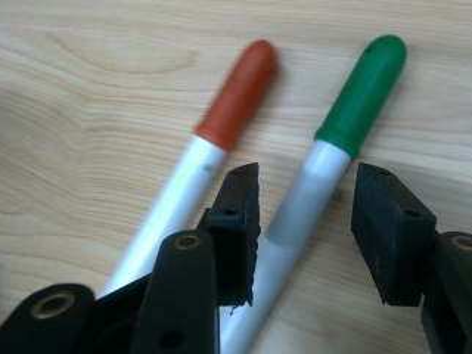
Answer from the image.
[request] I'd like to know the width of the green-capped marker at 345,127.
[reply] about 0.015 m
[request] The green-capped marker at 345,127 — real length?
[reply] about 0.046 m
